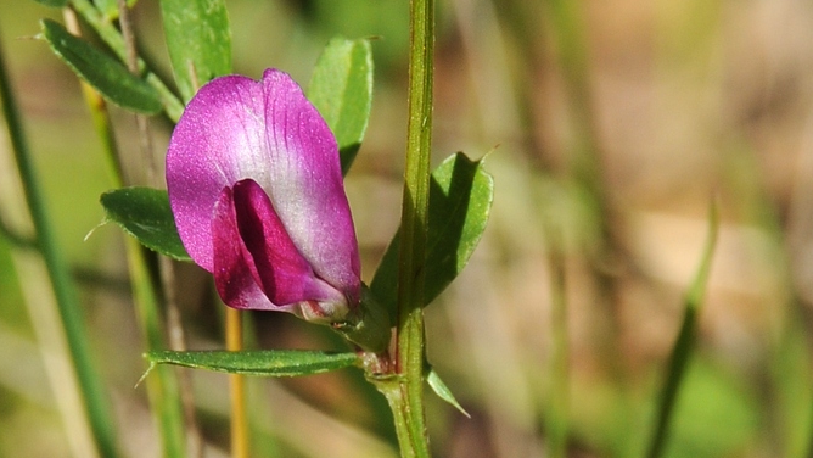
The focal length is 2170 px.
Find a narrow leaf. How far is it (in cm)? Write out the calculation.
Pixel: (259, 362)
Edges: (147, 358), (359, 363)
Apparent size = √((359 − 147)² + (363 − 358)²) = 212 px
Real size ≈ 1.6 cm
Depth = focal length × real size ÷ apparent size = 2170 × 1.6 ÷ 212 = 16.4 cm
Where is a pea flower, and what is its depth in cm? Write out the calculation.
Pixel: (264, 197)
Edges: (214, 81), (314, 318)
Apparent size = √((314 − 214)² + (318 − 81)²) = 257 px
Real size ≈ 1.9 cm
Depth = focal length × real size ÷ apparent size = 2170 × 1.9 ÷ 257 = 16.0 cm
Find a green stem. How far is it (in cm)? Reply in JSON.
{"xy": [424, 71], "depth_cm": 16.3}
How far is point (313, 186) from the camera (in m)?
0.163
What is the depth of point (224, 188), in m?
0.163
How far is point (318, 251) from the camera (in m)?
0.166
